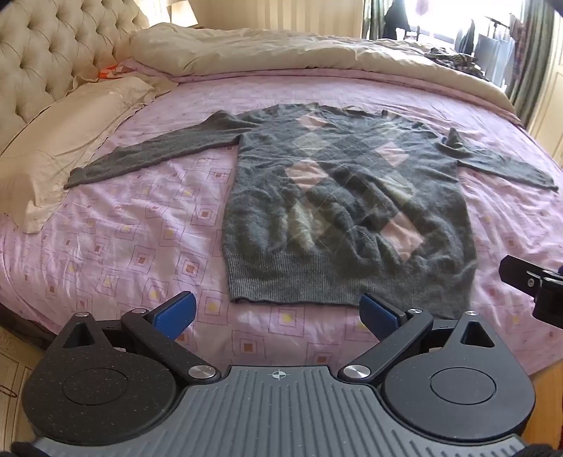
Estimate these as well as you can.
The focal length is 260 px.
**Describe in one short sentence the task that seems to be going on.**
The robot seems to be folding or laying out a garment on a bed.

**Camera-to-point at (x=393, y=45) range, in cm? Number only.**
110.2

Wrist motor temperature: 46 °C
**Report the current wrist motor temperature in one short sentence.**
The wrist motor temperature is 46 °C.

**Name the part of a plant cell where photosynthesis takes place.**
The chloroplast

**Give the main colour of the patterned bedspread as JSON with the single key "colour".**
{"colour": "pink"}

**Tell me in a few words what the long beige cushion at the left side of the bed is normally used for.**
Resting your head on

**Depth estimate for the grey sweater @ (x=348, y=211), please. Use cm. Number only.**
34.4

